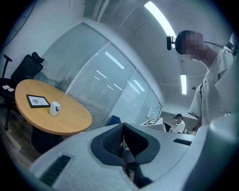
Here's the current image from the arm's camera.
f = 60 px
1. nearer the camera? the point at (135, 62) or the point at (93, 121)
The point at (93, 121).
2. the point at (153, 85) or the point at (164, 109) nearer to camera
The point at (153, 85).
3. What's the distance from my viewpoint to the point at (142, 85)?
~6.3 feet.
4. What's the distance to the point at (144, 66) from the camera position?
~6.3 feet.
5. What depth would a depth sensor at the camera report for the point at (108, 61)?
~4.0 feet.
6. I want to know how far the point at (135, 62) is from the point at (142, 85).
~2.8 feet.
